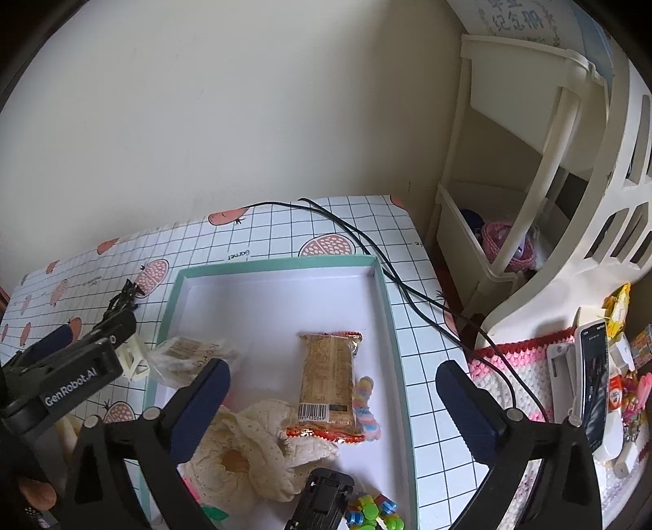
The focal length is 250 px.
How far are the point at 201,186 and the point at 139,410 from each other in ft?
1.165

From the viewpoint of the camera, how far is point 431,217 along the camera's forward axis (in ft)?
1.491

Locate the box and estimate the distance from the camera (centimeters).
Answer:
[386, 310], 23.1 centimeters

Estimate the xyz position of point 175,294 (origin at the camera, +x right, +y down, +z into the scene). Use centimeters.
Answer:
(-17.4, 0.8, 24.4)

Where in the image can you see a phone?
(593, 379)

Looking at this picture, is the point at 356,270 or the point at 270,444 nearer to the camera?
the point at 270,444

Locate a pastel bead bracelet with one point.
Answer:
(365, 408)

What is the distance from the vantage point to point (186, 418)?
0.064 meters

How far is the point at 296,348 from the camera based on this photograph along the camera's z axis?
229 mm

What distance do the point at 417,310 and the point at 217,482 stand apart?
0.238 m

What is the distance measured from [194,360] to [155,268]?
213 mm

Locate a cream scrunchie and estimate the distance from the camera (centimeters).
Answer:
(253, 453), 13.1 centimeters

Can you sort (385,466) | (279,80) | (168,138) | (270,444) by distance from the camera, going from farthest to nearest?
(168,138) > (279,80) > (385,466) > (270,444)

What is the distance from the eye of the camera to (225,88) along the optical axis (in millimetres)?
244

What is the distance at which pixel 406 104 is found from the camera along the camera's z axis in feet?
0.935

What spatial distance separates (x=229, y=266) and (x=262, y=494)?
22.5cm

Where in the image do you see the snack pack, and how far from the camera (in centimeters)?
[328,375], 18.3 centimeters

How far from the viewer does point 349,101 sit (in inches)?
11.18

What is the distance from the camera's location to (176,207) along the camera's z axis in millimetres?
386

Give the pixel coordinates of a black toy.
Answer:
(322,506)

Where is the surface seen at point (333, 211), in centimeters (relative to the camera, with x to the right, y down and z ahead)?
(0.4, -10.9, 35.0)

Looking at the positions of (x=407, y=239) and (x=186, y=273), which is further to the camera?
(x=407, y=239)

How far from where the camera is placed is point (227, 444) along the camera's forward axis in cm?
14.0
